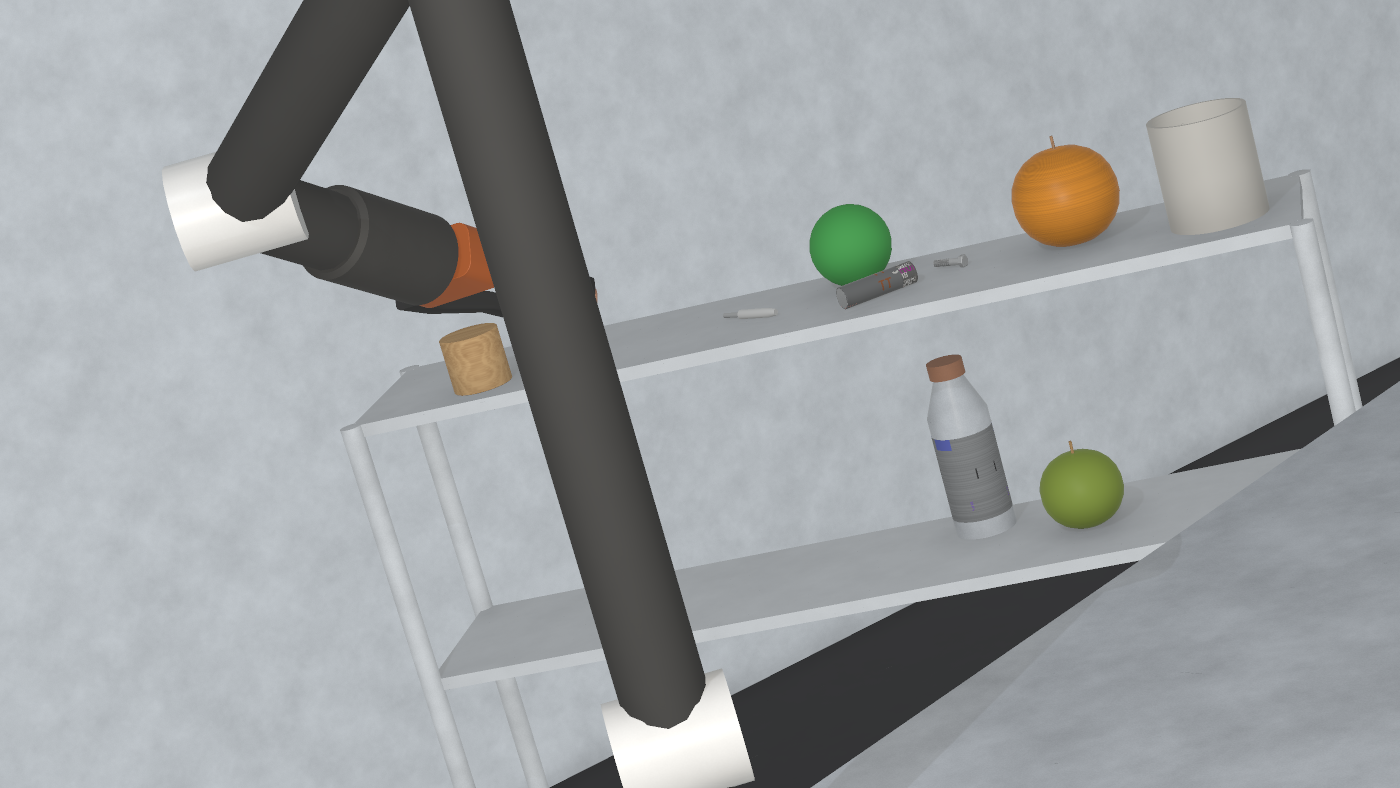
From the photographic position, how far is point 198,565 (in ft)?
11.82

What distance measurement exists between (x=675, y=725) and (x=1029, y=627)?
9.050 ft

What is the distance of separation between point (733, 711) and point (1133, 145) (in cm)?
322.6

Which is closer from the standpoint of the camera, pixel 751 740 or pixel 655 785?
pixel 655 785

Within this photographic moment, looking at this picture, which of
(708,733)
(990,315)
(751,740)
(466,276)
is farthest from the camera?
(990,315)

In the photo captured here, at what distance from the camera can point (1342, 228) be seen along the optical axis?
15.280 ft

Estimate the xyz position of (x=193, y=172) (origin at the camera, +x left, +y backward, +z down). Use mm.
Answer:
(256, -1397, -112)

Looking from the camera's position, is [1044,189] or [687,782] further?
[1044,189]

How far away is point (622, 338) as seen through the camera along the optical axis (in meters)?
2.29

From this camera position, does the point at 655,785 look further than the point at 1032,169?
No

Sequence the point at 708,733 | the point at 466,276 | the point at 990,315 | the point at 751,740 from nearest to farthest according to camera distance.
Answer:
the point at 708,733 → the point at 466,276 → the point at 751,740 → the point at 990,315

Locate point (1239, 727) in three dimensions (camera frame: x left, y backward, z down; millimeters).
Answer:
(-274, -1406, 169)

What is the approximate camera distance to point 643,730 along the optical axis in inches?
50.87

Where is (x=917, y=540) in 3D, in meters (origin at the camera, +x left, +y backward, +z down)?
(-0.182, -2.309, 0.122)

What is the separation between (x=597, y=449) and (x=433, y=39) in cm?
19.9

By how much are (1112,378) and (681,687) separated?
3196mm

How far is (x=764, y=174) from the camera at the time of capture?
4031 millimetres

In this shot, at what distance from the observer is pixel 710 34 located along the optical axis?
13.007 ft

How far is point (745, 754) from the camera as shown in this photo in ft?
4.24

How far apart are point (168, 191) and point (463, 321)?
2393 millimetres

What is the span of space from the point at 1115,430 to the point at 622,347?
2.29 metres

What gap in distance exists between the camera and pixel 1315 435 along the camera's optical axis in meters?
4.47

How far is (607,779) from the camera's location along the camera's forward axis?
387.9cm
